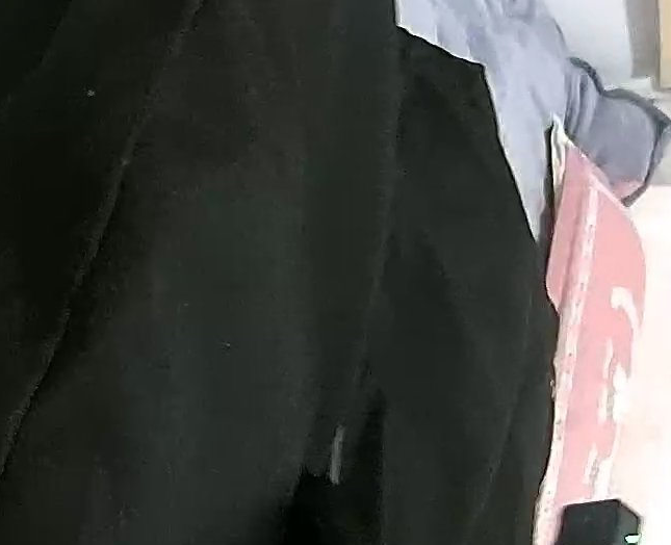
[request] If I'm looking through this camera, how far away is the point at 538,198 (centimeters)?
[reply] 85.8 cm
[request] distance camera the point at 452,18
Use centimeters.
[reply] 50.5 cm
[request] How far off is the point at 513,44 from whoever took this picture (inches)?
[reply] 28.5 in
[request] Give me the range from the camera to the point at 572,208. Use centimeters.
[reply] 88.3 cm
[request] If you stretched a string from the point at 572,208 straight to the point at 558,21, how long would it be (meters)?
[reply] 0.318 m
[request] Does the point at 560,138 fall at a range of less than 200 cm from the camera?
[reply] yes
